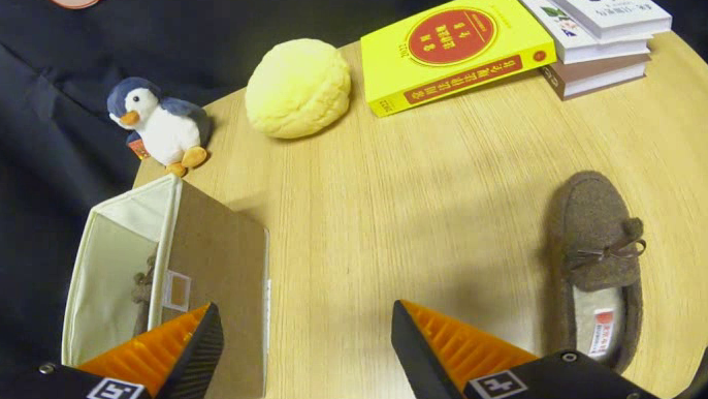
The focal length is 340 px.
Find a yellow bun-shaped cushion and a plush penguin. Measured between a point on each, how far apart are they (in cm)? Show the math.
Yellow bun-shaped cushion: at (298, 89), depth: about 43.1 cm
Plush penguin: at (174, 125), depth: about 57.2 cm
Gap across the image: about 22.8 cm
Depth gap = 57.2 - 43.1 = 14.1 cm
Straight-line distance = sqrt(gap across the image^2 + depth gap^2) = sqrt(22.8^2 + 14.1^2) = 26.8 cm
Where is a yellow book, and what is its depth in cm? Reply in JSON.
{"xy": [468, 42], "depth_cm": 38.3}
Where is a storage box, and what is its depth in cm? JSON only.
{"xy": [165, 234], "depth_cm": 28.1}
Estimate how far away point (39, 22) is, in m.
0.609
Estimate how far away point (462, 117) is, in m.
0.395
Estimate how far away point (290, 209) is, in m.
0.453
